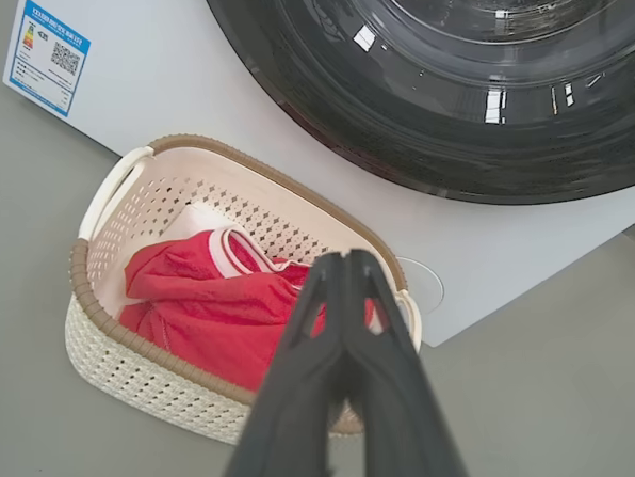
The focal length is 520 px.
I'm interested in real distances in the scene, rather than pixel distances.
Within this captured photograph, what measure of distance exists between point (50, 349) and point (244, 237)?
0.587 feet

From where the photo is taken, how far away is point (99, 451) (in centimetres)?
42.6

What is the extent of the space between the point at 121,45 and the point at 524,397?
0.66 metres

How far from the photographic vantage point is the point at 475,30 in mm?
387

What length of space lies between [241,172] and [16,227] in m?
0.20

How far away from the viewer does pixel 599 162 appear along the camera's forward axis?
0.39m

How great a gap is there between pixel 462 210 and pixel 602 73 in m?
0.18

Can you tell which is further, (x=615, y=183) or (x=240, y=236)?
(x=240, y=236)

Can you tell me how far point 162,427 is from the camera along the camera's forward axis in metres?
0.46

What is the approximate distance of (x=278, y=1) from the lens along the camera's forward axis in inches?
14.52

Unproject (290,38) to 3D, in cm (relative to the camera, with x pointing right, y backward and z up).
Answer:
(-2.1, -38.3, 15.2)

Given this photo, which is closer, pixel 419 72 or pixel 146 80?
pixel 419 72

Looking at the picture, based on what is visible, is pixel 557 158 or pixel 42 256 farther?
pixel 42 256

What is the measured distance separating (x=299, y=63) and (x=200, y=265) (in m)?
0.19

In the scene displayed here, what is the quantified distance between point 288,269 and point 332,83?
0.20 metres

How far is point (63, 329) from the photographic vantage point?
0.46 m

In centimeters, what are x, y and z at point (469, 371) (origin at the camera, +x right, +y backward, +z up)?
(19.8, -68.7, -17.3)

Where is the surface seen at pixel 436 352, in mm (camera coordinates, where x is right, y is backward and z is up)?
(151, -672, -145)

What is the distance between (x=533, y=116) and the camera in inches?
15.24

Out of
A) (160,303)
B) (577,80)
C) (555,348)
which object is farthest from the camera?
(555,348)

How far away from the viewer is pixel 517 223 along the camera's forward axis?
1.611 feet

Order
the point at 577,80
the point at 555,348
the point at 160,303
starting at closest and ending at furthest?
1. the point at 577,80
2. the point at 160,303
3. the point at 555,348

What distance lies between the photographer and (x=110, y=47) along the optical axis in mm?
465
